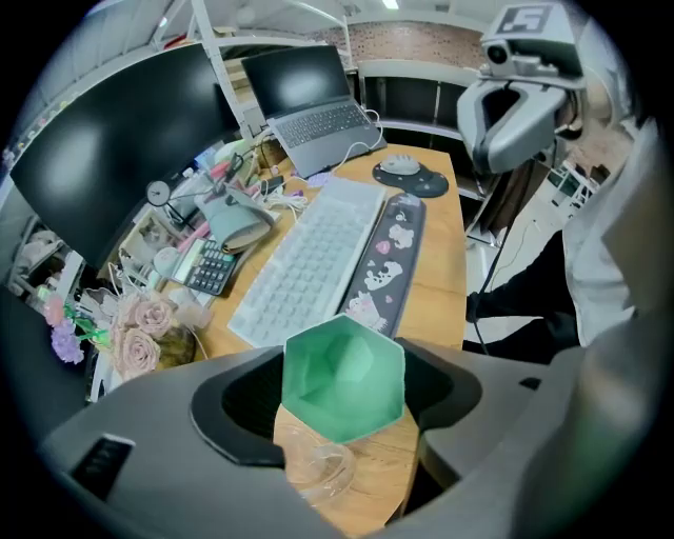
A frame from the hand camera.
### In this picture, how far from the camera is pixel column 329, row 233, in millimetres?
271 millimetres

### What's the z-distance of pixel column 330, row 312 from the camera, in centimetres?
20.5 centimetres

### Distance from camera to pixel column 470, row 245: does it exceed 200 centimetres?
no

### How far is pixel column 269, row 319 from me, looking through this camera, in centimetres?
20.1 centimetres

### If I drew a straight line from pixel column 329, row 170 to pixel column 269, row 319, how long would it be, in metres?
0.439 metres

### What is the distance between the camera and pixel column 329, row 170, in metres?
0.435 metres

